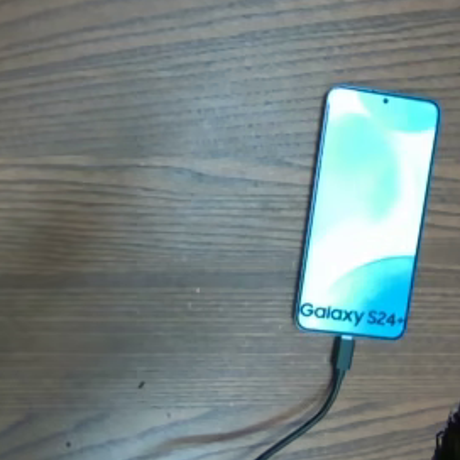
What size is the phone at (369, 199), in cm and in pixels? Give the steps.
True span ≈ 15.6 cm
Opposite edges: (349, 333), (385, 94)
Span in pixels = √((385 − 349)² + (333 − 94)²) = 242 px
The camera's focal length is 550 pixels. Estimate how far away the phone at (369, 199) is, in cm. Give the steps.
Depth = focal length × true span / span in pixels = 550 × 15.6 / 242 = 35.5 cm
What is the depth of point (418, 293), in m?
0.37
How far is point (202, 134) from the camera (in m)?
0.35
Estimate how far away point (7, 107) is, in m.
0.34
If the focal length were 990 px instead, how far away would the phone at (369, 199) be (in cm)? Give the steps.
Depth = focal length × true span / span in pixels = 990 × 15.6 / 242 = 63.8 cm
